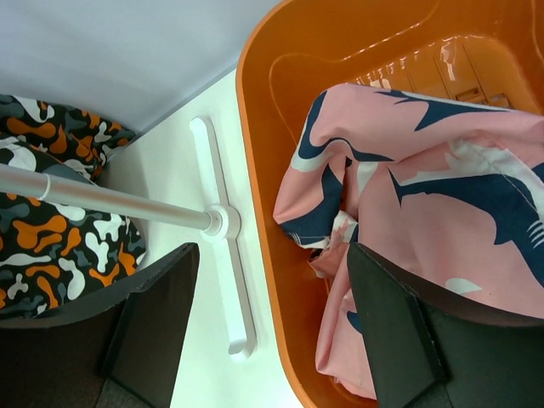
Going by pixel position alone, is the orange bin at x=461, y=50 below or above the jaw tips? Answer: Above
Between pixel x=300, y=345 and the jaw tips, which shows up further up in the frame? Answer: The jaw tips
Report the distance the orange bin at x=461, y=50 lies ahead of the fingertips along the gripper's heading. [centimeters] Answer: 29.4 centimeters
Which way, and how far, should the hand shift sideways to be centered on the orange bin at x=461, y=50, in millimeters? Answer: Right by 214 millimeters
